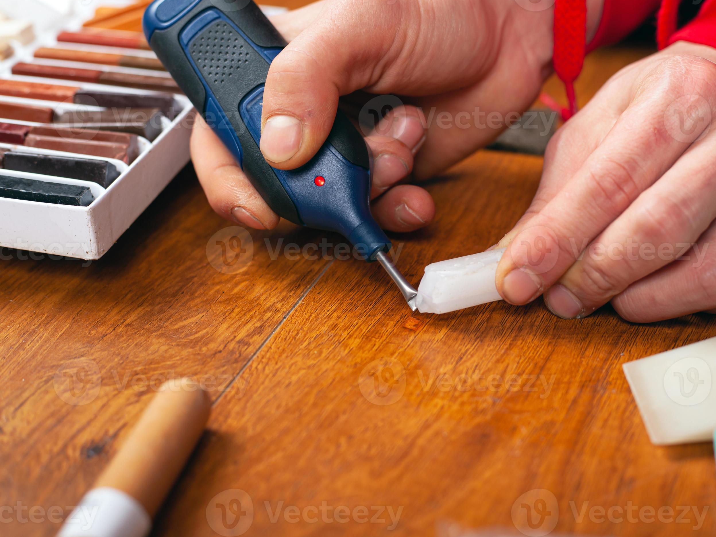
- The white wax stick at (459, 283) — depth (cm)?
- 30.4 cm
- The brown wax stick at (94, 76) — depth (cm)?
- 40.4 cm
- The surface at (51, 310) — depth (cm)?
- 31.5 cm
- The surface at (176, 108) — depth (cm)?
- 38.1 cm
